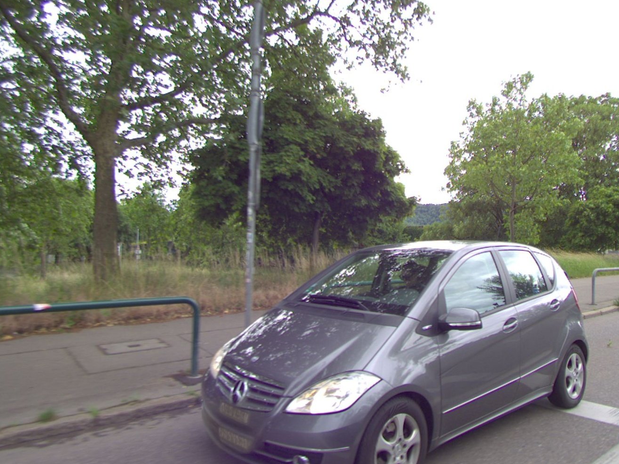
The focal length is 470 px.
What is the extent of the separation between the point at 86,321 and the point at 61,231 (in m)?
9.39

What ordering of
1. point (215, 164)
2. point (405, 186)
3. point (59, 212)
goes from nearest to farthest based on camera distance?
1. point (215, 164)
2. point (405, 186)
3. point (59, 212)

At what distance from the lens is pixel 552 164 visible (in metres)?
20.5

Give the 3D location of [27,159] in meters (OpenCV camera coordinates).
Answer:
(-8.79, -2.16, 15.09)

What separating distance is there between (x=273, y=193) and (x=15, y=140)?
1272 cm

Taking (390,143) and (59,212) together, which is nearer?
(390,143)

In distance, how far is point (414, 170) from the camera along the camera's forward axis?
1127cm

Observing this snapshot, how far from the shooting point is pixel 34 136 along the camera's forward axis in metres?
17.1

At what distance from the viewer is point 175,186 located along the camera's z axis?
15.2 metres

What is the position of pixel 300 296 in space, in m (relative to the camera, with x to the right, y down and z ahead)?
(-0.08, 0.57, 4.27)

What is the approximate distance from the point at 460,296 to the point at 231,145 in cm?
748

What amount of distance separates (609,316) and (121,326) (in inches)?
389

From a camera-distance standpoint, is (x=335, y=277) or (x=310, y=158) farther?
(x=310, y=158)

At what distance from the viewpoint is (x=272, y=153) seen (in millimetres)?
9839

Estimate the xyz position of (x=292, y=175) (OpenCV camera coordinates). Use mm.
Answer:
(-346, -1161, 10058)

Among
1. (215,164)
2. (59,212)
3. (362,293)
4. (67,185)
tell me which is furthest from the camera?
(59,212)

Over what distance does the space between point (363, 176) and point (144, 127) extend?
5.58 metres

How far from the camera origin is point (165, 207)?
15242 millimetres

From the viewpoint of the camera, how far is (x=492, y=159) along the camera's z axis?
24.0m

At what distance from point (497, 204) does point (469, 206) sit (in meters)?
2.01

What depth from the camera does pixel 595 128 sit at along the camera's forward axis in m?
31.7

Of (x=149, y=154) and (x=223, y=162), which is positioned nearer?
(x=223, y=162)

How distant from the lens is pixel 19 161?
52.1 feet
